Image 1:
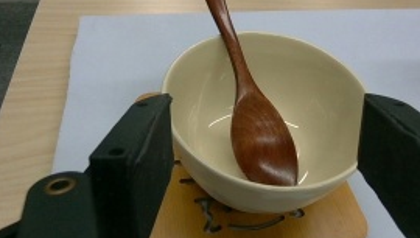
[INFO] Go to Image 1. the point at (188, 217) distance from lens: 209 mm
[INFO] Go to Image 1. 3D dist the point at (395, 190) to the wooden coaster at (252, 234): 135 mm
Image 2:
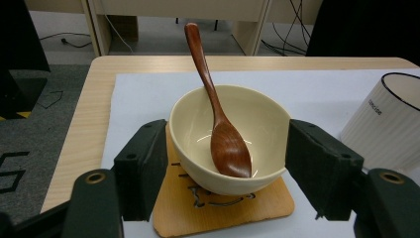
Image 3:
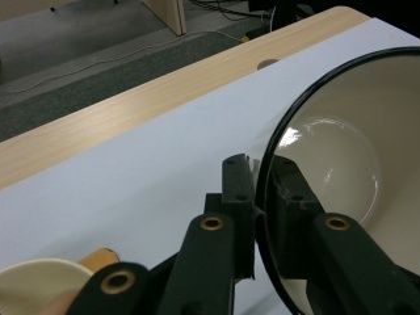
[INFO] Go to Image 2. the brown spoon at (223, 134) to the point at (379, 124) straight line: 173 mm
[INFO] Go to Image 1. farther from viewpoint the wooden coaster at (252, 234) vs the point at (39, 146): the point at (39, 146)
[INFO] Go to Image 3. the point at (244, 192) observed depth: 84 mm
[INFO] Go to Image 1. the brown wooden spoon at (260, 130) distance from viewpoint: 203 mm
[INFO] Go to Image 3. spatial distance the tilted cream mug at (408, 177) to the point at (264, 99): 236 mm
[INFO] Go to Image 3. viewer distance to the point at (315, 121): 165 mm
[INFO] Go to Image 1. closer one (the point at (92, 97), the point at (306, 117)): the point at (306, 117)
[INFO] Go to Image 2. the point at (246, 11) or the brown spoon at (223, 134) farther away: the point at (246, 11)
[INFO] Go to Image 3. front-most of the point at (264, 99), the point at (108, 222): the point at (108, 222)
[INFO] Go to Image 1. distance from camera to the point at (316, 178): 207 mm
